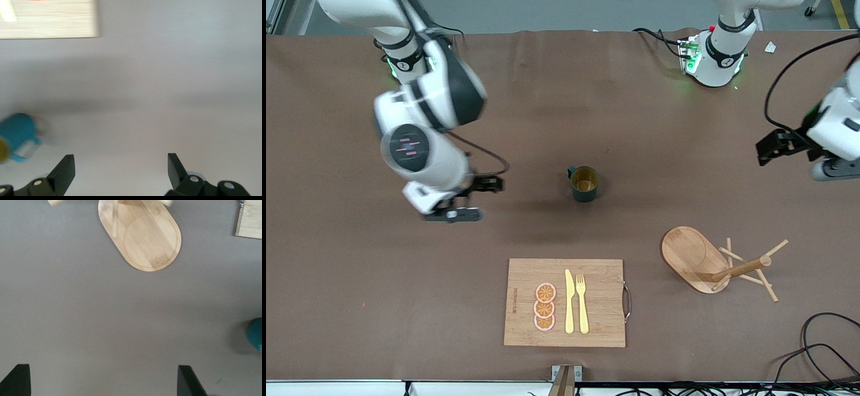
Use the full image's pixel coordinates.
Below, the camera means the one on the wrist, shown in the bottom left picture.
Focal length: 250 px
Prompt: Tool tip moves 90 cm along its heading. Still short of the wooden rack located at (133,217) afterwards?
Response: no

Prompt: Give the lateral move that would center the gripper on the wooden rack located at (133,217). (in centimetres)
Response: right 4.1 cm

